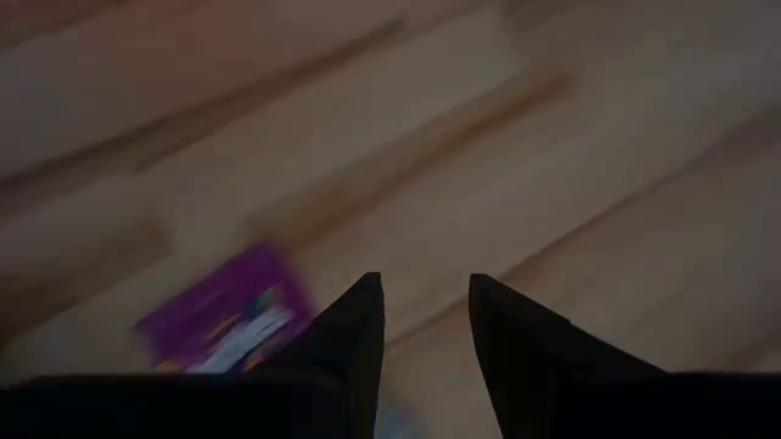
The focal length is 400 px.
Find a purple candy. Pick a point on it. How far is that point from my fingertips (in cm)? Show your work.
Where the fingertips would meet: at (429, 292), depth ≈ 11.0 cm
Purple candy: at (226, 320), depth ≈ 19.7 cm
Ahead = object depth - fingertip depth = 19.7 - 11.0 = 8.7 cm
Right of the fingertips ≈ -9.4 cm
Down from the fingertips ≈ 2.9 cm
Total distance = sqrt(ahead^2 + right^2 + down^2) = sqrt(8.7^2 + (-9.4)^2 + 2.9^2) = 13.1 cm
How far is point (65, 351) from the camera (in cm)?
18.5
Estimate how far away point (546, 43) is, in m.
0.22
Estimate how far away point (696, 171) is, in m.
0.24
